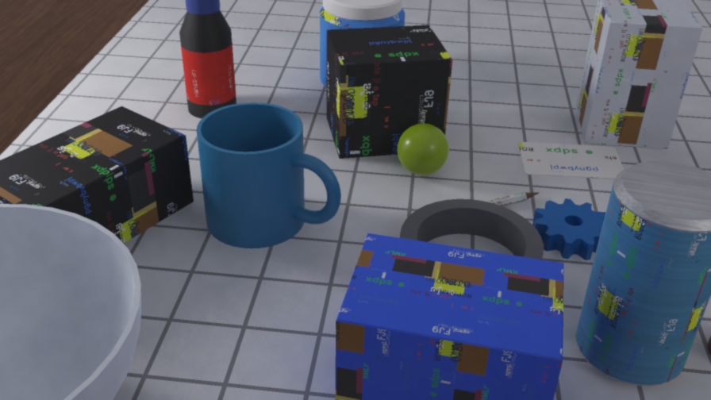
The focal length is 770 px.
What is the direct line distance between the mug near [259, 180] and the can near [649, 274]? About 25.8 cm.
Guess how far the box near [384, 86] is from the lens. About 63.8 cm.
what is distance of the can near [649, 274] to the camera About 41.4 cm.
Could you estimate how far the mug near [259, 180] is from the camera? About 53.2 cm.
Please identify which of the spot at [516, 293] and the spot at [136, 85] is nearest the camera. The spot at [516, 293].
How much is the distance from the spot at [516, 293] to the box near [384, 86]? About 26.7 cm.
Which object, the spot at [627, 92] or the spot at [402, 278], has more distance to the camera? The spot at [627, 92].
What distance is the spot at [267, 14] from the camera at? About 94.5 cm.
